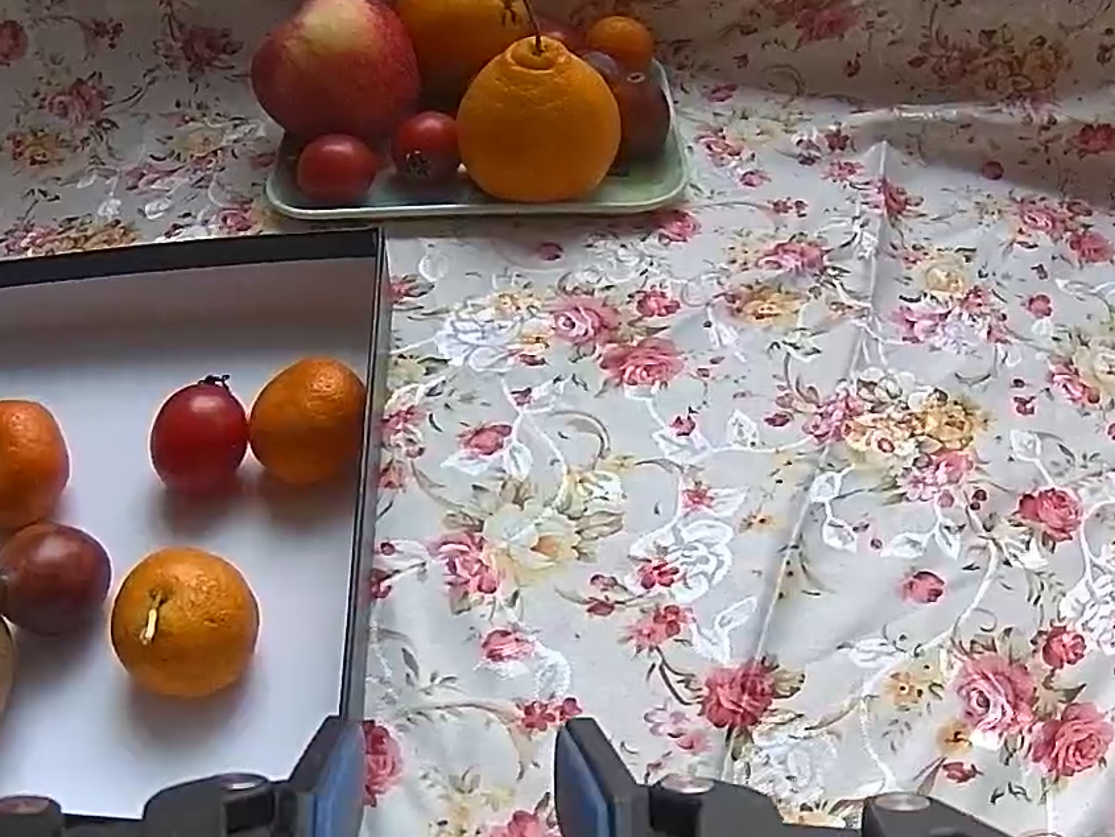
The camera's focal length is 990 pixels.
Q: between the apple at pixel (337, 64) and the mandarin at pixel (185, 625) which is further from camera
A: apple
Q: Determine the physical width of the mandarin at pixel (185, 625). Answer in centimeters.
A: 4.1
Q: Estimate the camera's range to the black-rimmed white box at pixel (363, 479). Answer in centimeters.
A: 26.6
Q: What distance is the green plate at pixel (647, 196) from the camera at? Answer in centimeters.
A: 40.4
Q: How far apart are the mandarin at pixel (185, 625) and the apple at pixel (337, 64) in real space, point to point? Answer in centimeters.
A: 25.6
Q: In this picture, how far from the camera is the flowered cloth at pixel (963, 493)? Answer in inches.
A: 11.7
